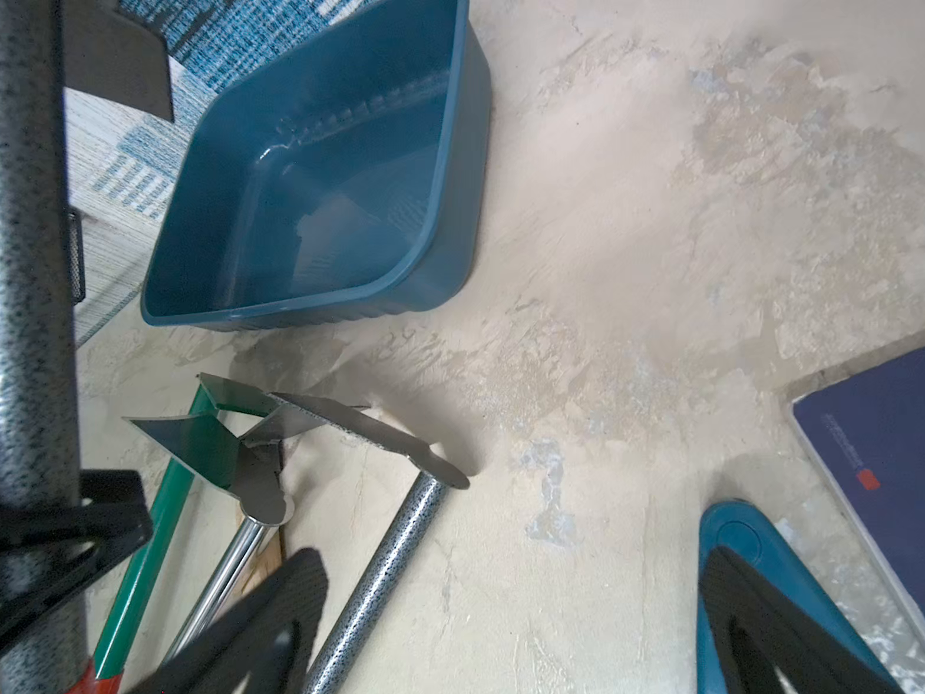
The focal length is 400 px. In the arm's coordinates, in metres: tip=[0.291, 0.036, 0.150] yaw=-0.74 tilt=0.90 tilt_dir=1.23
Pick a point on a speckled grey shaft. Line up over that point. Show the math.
Speckled grey shaft: pixel (356, 622)
Spot straight below the gripper: (627, 537)
Gap right in the picture ≈ -0.163 m
Gap up in the picture ≈ -0.050 m
Picture right, in the arm's axes = (cos(yaw), sin(yaw)) = (cos(-0.74), sin(-0.74)) = (0.738, -0.674)
Picture up, in the arm's axes = (-sin(yaw), cos(yaw)) = (0.674, 0.738)
Move = gap right × picture right + gap up × picture up = -0.163 × (0.738, -0.674) + (-0.050) × (0.674, 0.738) = (-0.154, 0.073) m
Target = tip + move = (0.291, 0.036) + (-0.154, 0.073) = (0.137, 0.109) m
Distance to move = √((-0.154)² + 0.073²) = 0.170 m
Lined up already (within 0.02 m)? 0.170 ≥ 0.02, so no
